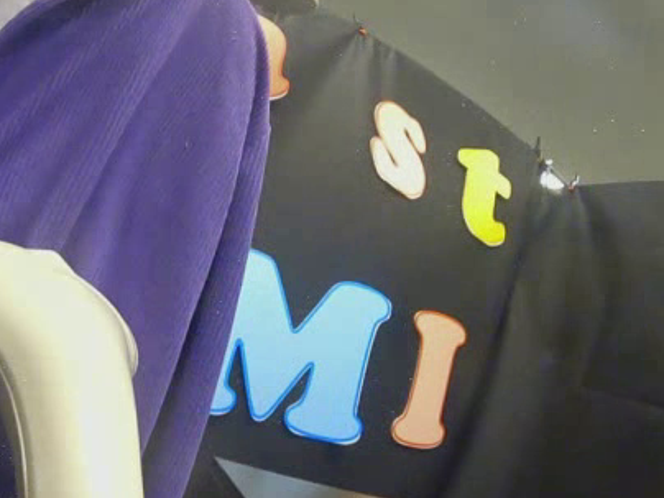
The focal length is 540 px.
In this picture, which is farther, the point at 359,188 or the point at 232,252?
the point at 359,188

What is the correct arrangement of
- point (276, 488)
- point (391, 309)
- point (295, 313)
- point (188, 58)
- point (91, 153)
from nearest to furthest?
1. point (91, 153)
2. point (188, 58)
3. point (276, 488)
4. point (295, 313)
5. point (391, 309)

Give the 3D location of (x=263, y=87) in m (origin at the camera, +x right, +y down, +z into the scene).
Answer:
(-0.034, -0.116, 0.330)

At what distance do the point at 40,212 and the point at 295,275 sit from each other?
687 mm

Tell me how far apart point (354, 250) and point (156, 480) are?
77.1 centimetres

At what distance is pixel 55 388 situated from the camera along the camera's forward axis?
0.105 metres

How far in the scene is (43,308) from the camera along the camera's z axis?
117mm

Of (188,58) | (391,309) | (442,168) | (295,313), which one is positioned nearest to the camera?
(188,58)

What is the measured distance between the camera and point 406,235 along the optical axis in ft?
3.607

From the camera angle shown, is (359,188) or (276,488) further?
(359,188)

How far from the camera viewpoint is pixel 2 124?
231 mm

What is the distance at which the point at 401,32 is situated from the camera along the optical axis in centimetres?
133.4

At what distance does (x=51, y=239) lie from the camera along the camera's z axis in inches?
9.08

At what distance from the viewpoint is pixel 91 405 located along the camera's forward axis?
108 millimetres

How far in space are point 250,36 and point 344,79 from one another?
82.8 centimetres

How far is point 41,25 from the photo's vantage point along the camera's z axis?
24.5 centimetres

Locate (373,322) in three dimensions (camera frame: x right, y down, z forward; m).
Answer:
(0.080, 0.148, 0.990)

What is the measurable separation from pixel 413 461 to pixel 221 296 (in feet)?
2.909

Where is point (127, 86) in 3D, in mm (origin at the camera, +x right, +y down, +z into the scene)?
(-101, -105, 268)

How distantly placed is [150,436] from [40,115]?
20.6 cm

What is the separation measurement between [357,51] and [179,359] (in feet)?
3.555

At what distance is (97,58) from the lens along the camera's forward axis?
264mm

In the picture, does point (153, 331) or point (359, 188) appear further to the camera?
point (359, 188)
